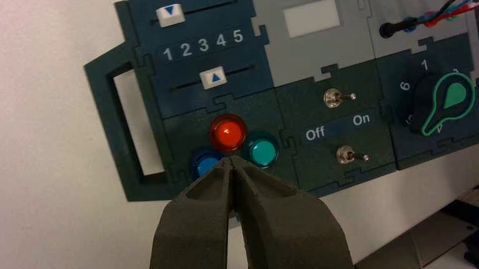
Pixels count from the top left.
Check whether the width of the red button at pixel (228, 133) is under 1.3 centimeters. No
What distance is the green knob from the camera at? In cm, please. Roughly is fine. Number only. 23
Give the depth of the teal button at pixel (261, 151) relative to the camera. In cm, please. Roughly is fine. Number only. 23
